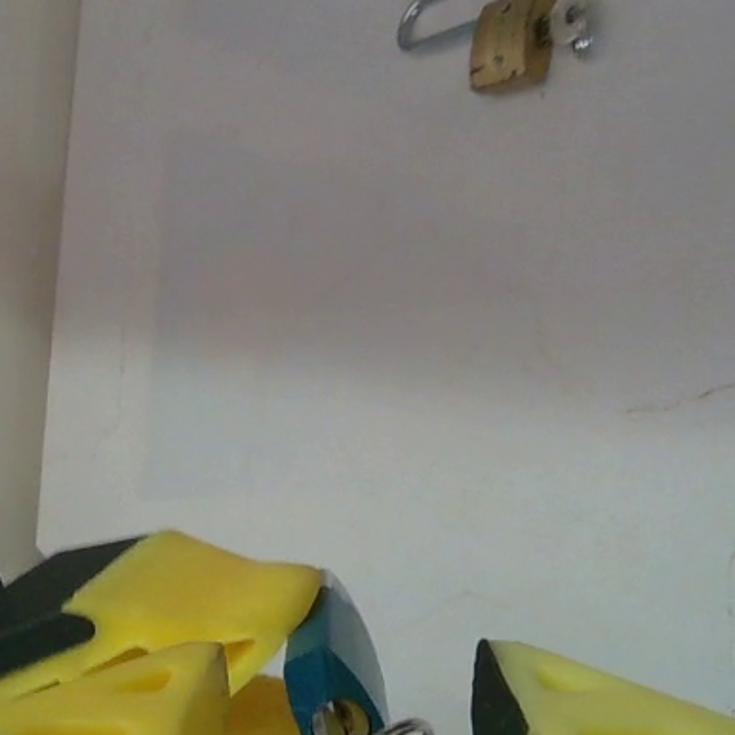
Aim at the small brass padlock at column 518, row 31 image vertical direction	Up.
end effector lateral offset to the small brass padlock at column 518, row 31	54 mm to the right.
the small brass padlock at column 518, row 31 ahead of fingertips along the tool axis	202 mm.
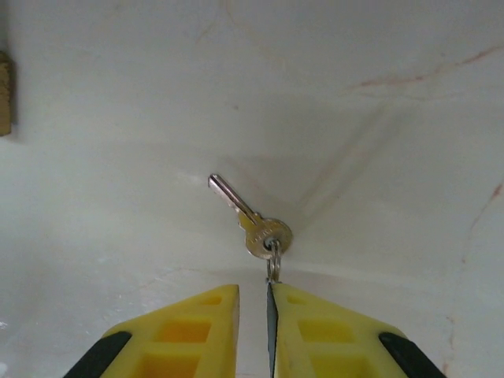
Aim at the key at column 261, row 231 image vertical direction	Up.
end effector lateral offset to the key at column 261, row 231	2 mm to the right.
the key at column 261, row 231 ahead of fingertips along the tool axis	15 mm.
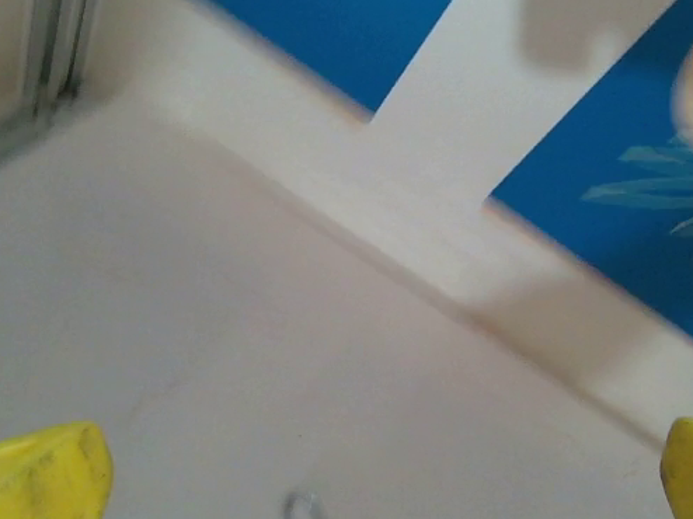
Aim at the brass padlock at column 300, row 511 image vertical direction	Down.
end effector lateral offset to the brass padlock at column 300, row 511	53 mm to the left.
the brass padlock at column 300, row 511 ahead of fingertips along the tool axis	187 mm.
